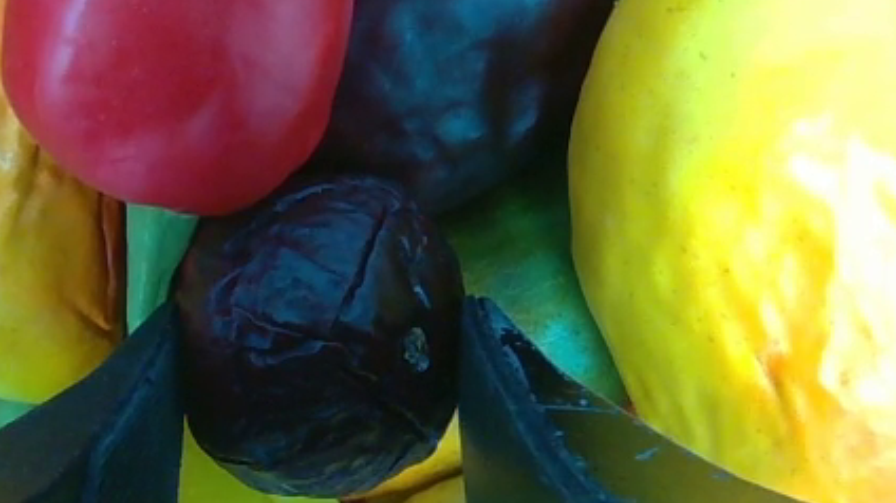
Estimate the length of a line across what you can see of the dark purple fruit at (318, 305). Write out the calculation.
True size ≈ 4.7 cm
Edges: (318, 178), (318, 495)
Size in the image = 495 − 178 = 317 px
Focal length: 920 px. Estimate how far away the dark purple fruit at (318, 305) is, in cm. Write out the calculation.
Depth = focal length × true size / size in the image = 920 × 4.7 / 317 = 13.6 cm
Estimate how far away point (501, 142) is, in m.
0.152
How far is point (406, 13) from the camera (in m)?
0.141
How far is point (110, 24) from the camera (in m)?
0.109
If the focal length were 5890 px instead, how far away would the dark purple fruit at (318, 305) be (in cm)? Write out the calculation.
Depth = focal length × true size / size in the image = 5890 × 4.7 / 317 = 87.3 cm
